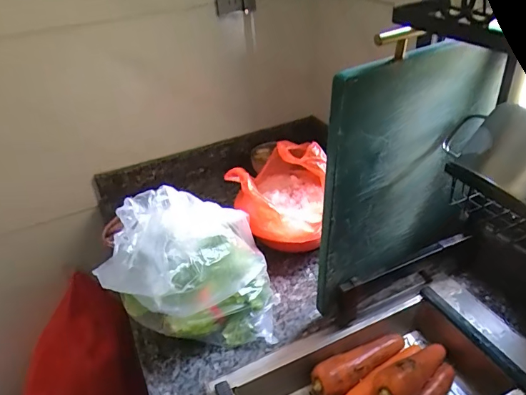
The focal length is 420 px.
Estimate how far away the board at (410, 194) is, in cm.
55.6
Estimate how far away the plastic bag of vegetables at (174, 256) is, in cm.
59.9
